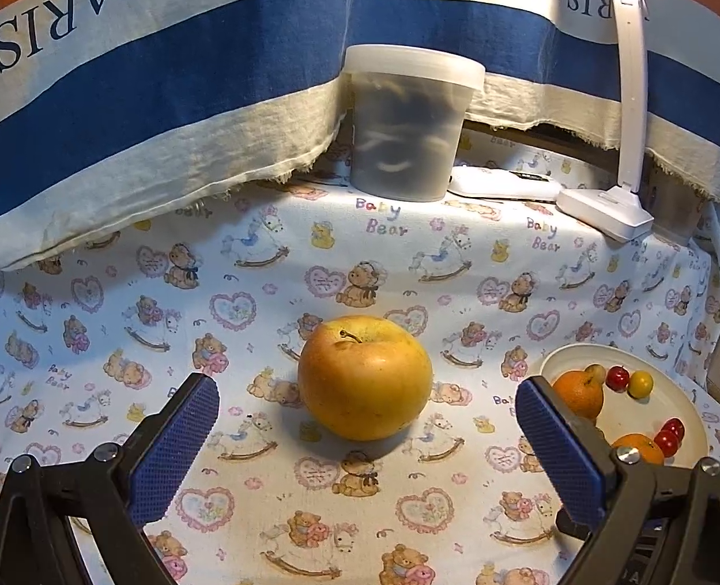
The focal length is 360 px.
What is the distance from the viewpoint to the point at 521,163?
0.336m

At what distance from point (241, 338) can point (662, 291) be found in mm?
442

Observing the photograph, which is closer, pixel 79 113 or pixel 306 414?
pixel 79 113

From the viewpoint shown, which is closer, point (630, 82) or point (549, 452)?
point (549, 452)

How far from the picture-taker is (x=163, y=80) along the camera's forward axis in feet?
0.478

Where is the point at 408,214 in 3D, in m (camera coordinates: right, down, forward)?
(0.033, -0.053, 0.234)

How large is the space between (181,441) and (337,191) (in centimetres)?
19.5

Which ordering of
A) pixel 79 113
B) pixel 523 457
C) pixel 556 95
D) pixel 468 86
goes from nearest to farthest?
pixel 79 113
pixel 468 86
pixel 523 457
pixel 556 95

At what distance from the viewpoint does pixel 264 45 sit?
0.148 metres

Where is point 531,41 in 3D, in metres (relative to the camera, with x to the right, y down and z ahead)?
(0.144, -0.208, 0.215)

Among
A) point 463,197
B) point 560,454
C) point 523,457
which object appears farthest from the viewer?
point 463,197

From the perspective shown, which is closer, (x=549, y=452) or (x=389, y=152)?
(x=549, y=452)

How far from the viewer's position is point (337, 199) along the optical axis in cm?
22.8

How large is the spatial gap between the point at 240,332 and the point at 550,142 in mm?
375

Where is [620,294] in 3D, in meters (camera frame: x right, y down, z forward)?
(0.265, 0.006, 0.290)

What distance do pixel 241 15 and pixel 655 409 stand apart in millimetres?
465

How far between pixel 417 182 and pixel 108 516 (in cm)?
24.5

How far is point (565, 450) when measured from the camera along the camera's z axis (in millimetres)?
73

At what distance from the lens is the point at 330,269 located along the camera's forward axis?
0.802ft

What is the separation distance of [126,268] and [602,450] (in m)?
0.293

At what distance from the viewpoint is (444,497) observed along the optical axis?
0.193 metres

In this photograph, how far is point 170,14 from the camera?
0.129 m

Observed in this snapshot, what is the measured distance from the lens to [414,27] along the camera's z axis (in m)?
0.238
